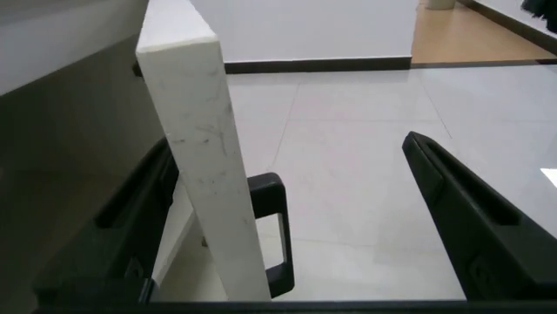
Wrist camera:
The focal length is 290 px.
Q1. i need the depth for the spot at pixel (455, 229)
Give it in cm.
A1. About 9 centimeters from the camera.

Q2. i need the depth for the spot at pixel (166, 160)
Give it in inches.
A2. I'd say 4 inches.

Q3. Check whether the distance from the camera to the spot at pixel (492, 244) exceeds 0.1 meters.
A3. no

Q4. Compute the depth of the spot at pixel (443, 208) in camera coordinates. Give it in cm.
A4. 10 centimeters.

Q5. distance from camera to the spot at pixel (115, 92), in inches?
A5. Around 18 inches.

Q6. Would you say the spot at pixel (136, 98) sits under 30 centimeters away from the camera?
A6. no

